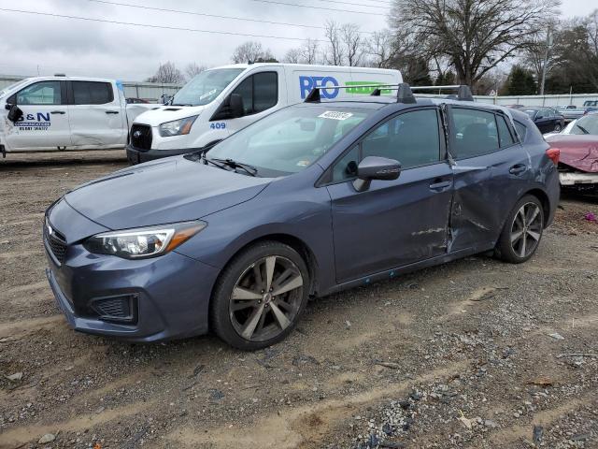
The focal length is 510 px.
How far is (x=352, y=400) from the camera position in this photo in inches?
110

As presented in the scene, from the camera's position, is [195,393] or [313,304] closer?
[195,393]

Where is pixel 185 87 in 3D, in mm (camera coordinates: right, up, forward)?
(-2153, 2596, 9625)

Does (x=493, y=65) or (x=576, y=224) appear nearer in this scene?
(x=576, y=224)

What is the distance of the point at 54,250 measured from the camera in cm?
313

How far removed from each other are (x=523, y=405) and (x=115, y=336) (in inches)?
90.1

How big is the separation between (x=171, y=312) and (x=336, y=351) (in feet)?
3.66

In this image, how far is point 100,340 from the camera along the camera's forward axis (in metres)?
3.36

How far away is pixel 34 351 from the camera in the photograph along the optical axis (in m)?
3.22

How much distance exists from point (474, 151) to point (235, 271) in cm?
258

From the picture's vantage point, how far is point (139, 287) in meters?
2.74

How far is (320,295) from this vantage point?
352cm

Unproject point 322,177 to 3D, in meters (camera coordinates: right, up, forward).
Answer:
(0.16, 0.32, 3.43)

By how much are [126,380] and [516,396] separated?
7.32ft

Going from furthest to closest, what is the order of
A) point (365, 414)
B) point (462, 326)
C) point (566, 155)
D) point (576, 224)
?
point (566, 155)
point (576, 224)
point (462, 326)
point (365, 414)

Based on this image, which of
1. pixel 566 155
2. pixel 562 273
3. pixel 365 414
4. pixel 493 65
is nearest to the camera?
pixel 365 414

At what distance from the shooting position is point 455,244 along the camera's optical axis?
169 inches

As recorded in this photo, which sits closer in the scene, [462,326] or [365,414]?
[365,414]

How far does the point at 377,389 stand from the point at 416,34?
5325 cm

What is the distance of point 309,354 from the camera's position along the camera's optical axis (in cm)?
325

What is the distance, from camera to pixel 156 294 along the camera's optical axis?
109 inches

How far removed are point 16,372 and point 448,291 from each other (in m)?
3.24

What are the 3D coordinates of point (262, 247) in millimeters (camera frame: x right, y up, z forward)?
(-226, -140, 3104)
